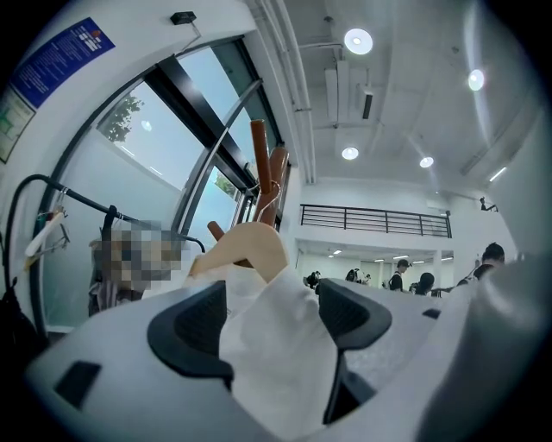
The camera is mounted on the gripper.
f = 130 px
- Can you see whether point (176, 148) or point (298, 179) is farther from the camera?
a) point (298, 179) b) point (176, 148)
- a
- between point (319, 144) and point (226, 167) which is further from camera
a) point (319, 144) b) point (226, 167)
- a
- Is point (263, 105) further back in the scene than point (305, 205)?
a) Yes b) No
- b
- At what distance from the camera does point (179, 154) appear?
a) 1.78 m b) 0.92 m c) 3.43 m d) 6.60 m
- b
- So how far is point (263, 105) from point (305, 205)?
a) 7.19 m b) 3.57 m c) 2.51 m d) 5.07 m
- b
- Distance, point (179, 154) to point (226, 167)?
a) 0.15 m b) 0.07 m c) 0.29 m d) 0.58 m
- d
